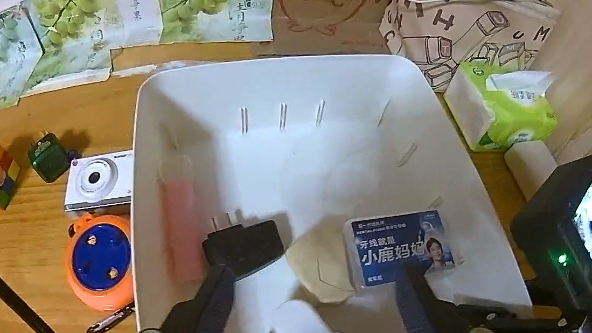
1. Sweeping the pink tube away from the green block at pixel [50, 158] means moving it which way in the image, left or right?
Right.
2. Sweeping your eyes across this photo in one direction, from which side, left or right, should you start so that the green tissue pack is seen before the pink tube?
Right.
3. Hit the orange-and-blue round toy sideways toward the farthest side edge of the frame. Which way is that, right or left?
Right.
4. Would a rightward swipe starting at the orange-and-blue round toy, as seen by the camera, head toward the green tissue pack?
Yes.
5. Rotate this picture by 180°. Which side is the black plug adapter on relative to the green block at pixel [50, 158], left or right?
Left.
